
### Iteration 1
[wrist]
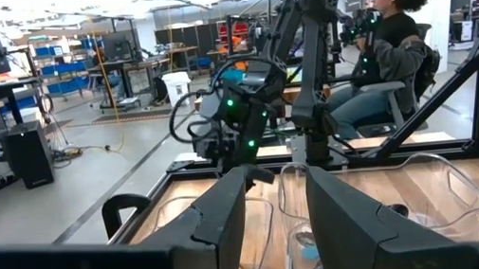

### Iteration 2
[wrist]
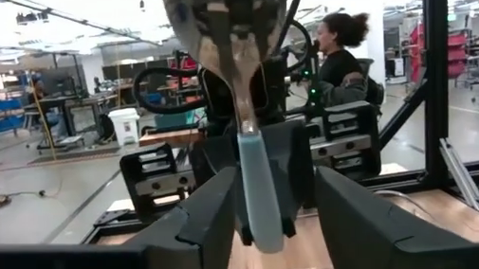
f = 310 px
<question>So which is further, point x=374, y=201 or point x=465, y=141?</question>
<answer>Point x=465, y=141</answer>
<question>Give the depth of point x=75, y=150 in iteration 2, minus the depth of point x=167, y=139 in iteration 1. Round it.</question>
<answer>1.1m</answer>
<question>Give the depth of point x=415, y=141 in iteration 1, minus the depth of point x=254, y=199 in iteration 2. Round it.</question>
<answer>0.6m</answer>
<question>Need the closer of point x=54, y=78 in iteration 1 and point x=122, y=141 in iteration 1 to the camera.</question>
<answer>Point x=122, y=141 in iteration 1</answer>
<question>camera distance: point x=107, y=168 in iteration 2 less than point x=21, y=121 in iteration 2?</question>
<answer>Yes</answer>
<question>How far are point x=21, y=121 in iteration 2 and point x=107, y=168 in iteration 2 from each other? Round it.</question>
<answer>~2.1m</answer>
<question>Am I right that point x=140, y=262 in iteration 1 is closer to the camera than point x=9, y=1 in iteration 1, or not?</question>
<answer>Yes</answer>
